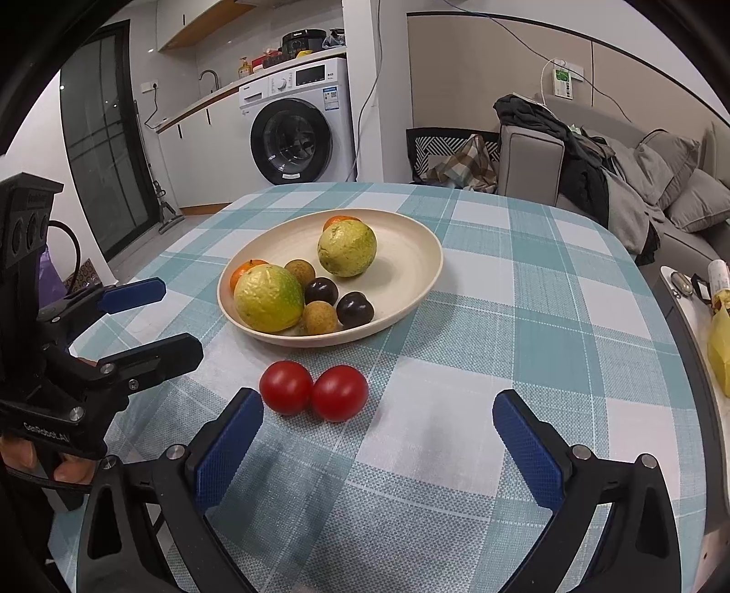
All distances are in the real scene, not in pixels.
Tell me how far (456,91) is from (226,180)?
1508 mm

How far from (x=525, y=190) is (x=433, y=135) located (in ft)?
2.77

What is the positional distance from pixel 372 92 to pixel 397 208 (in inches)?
36.45

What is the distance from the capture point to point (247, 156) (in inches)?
51.62

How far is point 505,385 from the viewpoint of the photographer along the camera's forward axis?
158 mm

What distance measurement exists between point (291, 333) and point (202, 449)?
5.23 inches

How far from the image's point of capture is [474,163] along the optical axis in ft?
4.16

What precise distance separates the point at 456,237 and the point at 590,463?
0.891 feet

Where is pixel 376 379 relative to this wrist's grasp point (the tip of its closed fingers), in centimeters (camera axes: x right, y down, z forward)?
(-0.2, 0.3, 4.1)

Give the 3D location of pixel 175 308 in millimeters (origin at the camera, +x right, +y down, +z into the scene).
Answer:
(-217, -7, 242)

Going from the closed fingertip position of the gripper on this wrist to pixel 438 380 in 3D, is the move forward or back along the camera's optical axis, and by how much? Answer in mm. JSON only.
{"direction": "forward", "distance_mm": 37}

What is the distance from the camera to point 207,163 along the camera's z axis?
1440mm

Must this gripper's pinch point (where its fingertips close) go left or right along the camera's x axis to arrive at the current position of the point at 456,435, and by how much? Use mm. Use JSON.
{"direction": "right", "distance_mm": 42}

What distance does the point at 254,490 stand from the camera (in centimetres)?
11.9

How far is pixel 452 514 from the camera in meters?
0.11

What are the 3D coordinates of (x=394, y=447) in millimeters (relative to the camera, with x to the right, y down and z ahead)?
(9, 70, 137)

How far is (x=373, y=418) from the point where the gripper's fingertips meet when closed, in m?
0.03

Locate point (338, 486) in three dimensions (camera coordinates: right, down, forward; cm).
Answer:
(-2.0, 8.7, 12.2)

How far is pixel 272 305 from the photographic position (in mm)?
171

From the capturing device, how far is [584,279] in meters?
0.23

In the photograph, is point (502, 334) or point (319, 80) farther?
point (319, 80)

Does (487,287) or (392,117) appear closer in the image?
(487,287)

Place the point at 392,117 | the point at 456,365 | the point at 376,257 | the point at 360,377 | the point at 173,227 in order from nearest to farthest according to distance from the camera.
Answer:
the point at 360,377
the point at 456,365
the point at 376,257
the point at 392,117
the point at 173,227

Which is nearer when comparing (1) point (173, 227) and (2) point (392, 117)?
(2) point (392, 117)

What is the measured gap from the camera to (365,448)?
13.8 centimetres

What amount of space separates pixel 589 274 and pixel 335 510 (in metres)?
0.31

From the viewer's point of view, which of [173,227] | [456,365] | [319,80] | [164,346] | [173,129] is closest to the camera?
[164,346]
